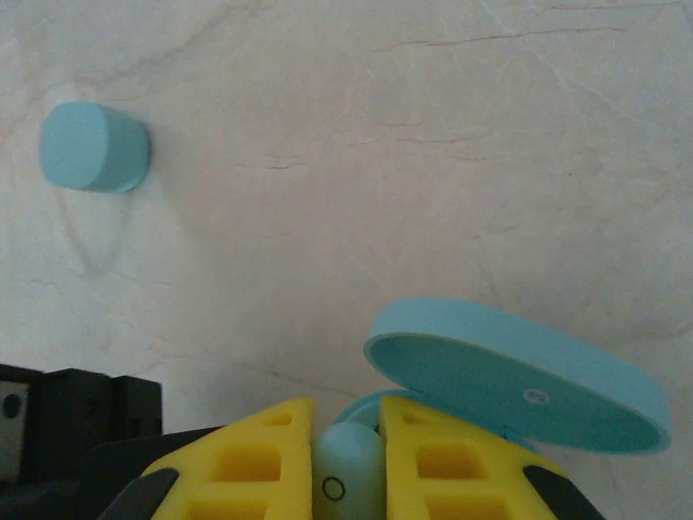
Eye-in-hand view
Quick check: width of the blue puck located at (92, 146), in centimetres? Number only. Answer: 3.9
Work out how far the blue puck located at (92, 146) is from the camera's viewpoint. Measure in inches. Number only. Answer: 7.4
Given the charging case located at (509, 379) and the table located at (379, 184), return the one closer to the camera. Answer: charging case
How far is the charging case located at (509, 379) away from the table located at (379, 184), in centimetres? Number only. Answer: 8.1
